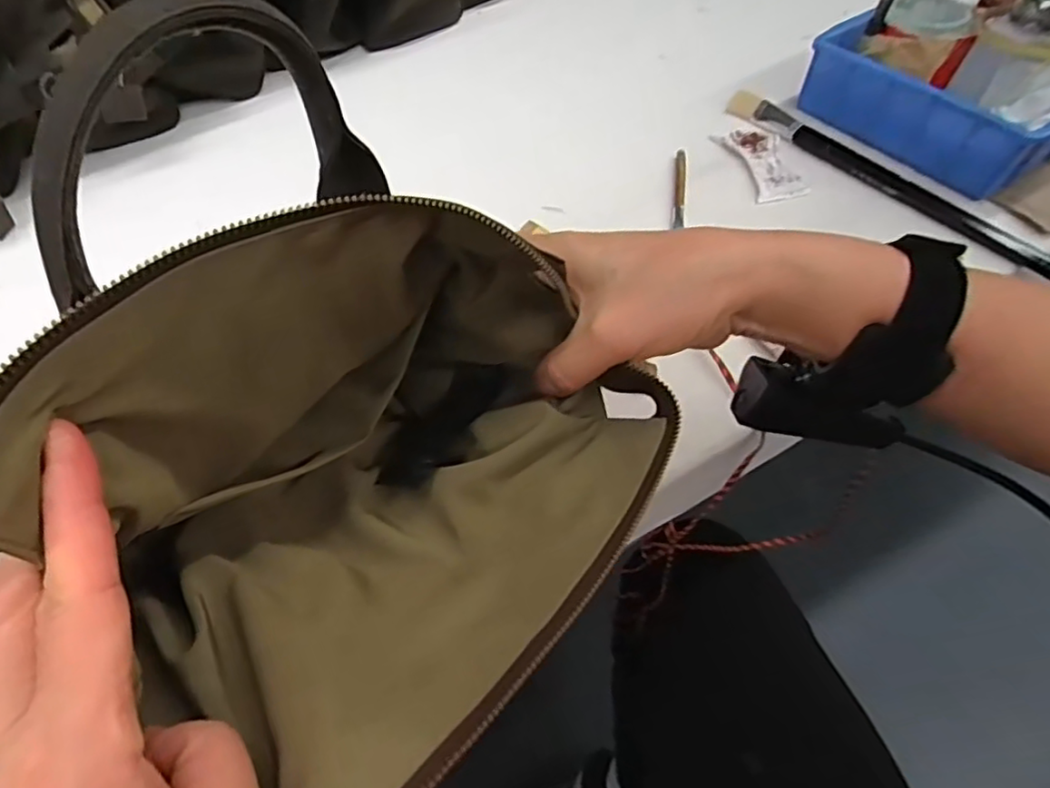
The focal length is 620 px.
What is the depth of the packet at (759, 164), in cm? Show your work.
Edge pixels: (737, 128), (788, 199)
Actual size ≈ 7.6 cm
Size in the image = √((788 − 737)² + (199 − 128)²) = 87 px
Depth = focal length × actual size ÷ size in the image = 620 × 7.6 ÷ 87 = 54.2 cm
